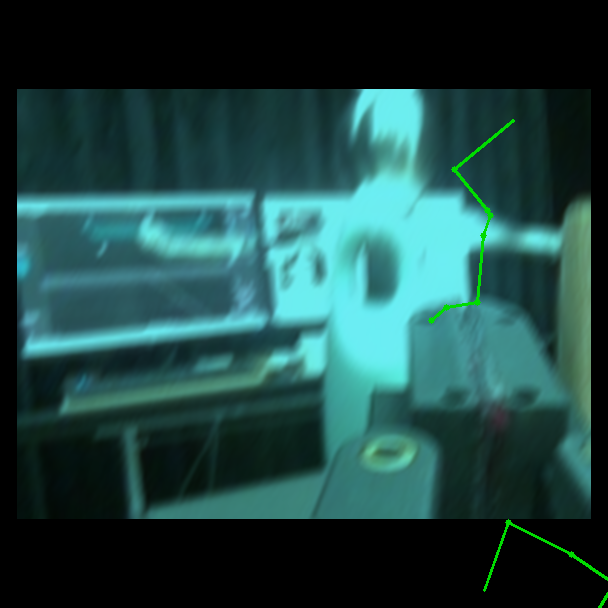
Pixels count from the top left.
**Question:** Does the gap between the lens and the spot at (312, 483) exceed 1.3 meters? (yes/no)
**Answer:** Yes

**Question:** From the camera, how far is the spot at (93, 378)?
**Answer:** 1.55 meters

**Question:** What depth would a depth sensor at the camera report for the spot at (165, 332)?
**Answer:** 1.65 meters

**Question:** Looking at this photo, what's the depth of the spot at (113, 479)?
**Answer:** 2.11 meters

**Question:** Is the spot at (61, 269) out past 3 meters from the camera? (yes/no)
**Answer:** No

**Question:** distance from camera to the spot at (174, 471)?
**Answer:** 1.87 meters

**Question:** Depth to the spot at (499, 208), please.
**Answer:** 2.43 meters

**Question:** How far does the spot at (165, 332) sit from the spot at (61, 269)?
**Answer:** 0.28 meters

